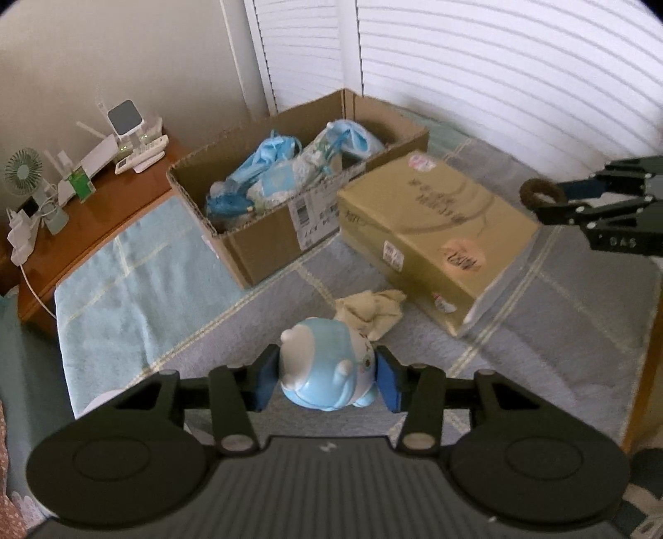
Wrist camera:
(1) What depth would a depth sensor at the camera report for the plush toy at x=327, y=365?
[A] 13.0 cm
[B] 20.3 cm
Solution: [A] 13.0 cm
(2) distance camera the crumpled cloth at x=369, y=307
[A] 5.7 cm
[B] 10.7 cm
[C] 19.9 cm
[D] 37.1 cm
Solution: [C] 19.9 cm
(3) Distance from camera to the surface at x=376, y=92 minus distance to the surface at x=228, y=361: what is it?
[A] 113.2 cm
[B] 53.5 cm
[C] 25.3 cm
Solution: [C] 25.3 cm
(4) Could you estimate how far the surface at x=514, y=180 is from the camera?
[A] 29.7 cm
[B] 9.2 cm
[C] 16.5 cm
[D] 5.1 cm
Solution: [A] 29.7 cm
(5) As seen in the photo, which lies farther from the camera: the surface at x=507, y=365 or the surface at x=128, y=325?
[A] the surface at x=128, y=325
[B] the surface at x=507, y=365
Solution: [A] the surface at x=128, y=325
